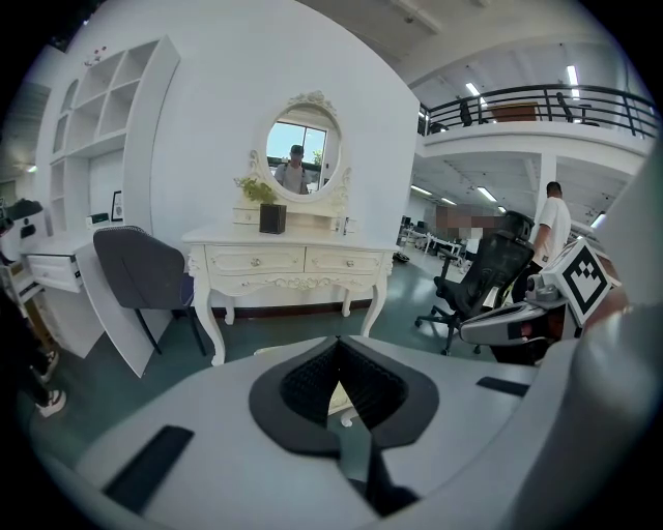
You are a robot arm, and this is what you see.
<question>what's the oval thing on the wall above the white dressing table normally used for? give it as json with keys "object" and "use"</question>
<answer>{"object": "mirror", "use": "looking at your reflection"}</answer>
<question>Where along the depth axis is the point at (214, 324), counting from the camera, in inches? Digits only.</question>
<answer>24.9</answer>
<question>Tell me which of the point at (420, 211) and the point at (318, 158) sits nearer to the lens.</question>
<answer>point at (318, 158)</answer>
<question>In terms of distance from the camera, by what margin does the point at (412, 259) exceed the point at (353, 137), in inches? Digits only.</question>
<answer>113.9</answer>
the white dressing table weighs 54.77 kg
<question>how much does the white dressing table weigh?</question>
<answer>54.77 kg</answer>
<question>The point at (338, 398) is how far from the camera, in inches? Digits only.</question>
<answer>14.3</answer>
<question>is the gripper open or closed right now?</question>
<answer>the gripper looks open, with a gap between its dark jaws.</answer>
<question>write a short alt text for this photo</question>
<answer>fisheye view of a white vanity in an office-like space</answer>
